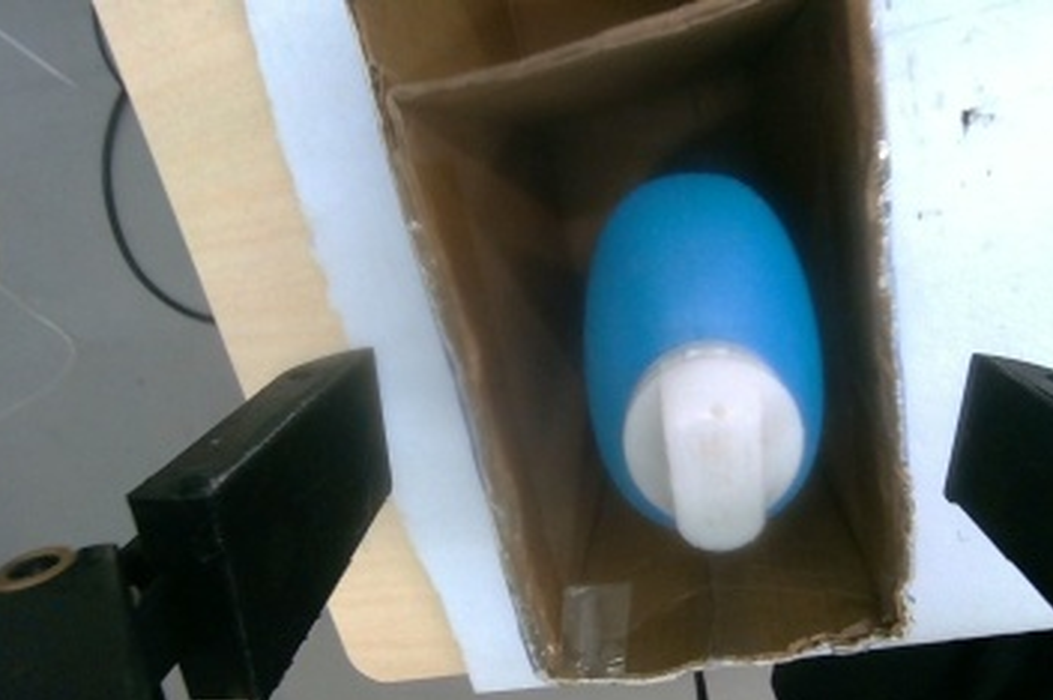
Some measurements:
> With the gripper opened to 2 centimeters, will the white cap fit between the fingers?
no
> gripper aperture needed for the blue bottle (cm)?
I'd estimate 5.1 centimeters.
> Estimate how far from the lens the blue bottle is. (Unit: cm)
Close to 13.0 centimeters.
